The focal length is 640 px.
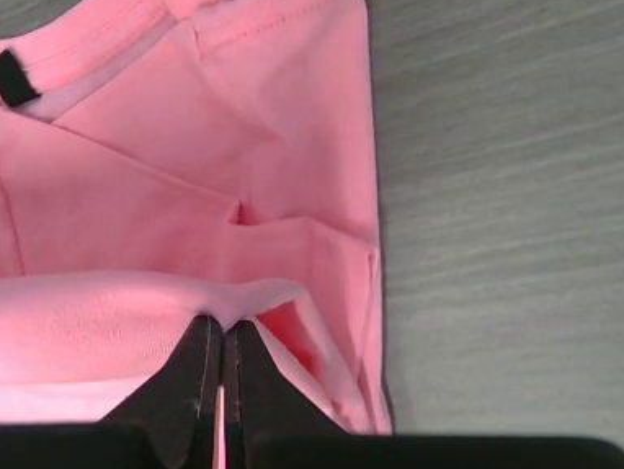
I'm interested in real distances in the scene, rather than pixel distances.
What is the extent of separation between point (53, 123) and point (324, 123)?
10.8cm

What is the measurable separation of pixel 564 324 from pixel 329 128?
101mm

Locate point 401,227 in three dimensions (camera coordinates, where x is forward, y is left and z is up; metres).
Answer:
(0.223, -0.030, 0.002)

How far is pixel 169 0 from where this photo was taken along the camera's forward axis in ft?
0.687

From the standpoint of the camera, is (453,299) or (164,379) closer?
(164,379)

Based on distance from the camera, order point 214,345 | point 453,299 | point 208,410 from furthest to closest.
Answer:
point 453,299, point 214,345, point 208,410

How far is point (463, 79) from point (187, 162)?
0.097 meters

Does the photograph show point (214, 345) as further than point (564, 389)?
No

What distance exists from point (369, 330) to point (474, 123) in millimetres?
80

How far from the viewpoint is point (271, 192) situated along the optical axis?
0.224 m

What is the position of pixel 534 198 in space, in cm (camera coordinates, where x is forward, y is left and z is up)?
(20.8, -6.9, 1.1)

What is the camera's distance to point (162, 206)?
0.235 meters

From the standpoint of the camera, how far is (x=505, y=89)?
0.200 meters

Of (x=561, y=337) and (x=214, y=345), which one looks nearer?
(x=214, y=345)

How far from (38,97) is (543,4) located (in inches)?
7.03

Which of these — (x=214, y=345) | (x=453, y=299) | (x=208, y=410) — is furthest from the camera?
(x=453, y=299)

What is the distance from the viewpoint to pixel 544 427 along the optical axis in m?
0.235

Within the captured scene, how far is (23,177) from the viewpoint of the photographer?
249 mm

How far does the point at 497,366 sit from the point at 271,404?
0.160m

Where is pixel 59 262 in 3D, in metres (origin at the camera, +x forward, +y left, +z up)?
(0.256, 0.105, -0.012)

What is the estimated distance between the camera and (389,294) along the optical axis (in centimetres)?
23.3

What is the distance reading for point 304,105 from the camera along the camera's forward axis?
211 millimetres

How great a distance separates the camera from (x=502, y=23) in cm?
19.4
